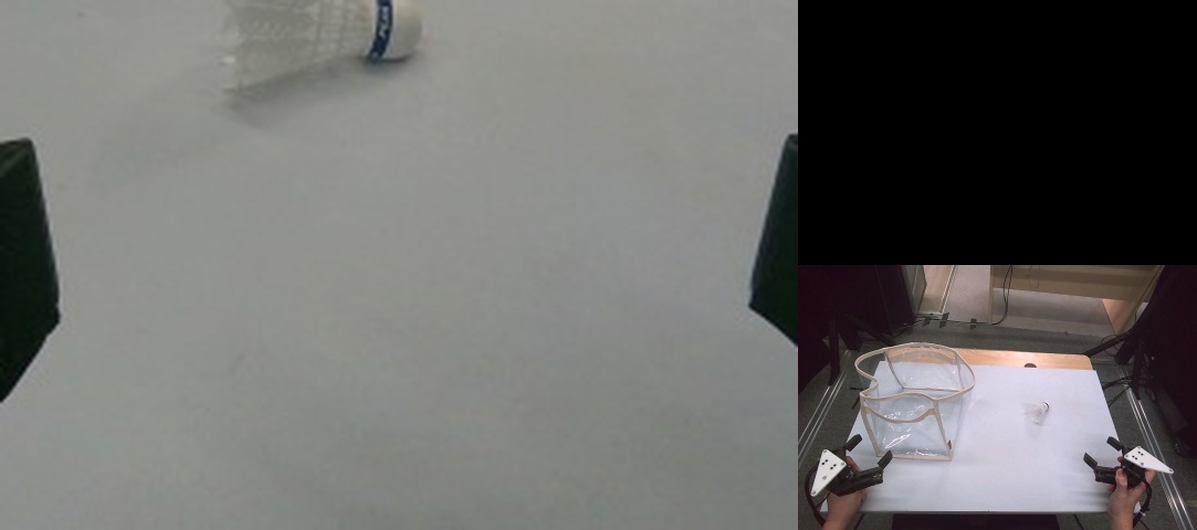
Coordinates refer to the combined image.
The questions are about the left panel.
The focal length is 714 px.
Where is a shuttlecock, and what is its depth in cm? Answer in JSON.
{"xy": [306, 24], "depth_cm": 27.5}
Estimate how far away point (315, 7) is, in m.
0.275
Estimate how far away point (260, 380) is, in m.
0.171
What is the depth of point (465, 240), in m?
0.207
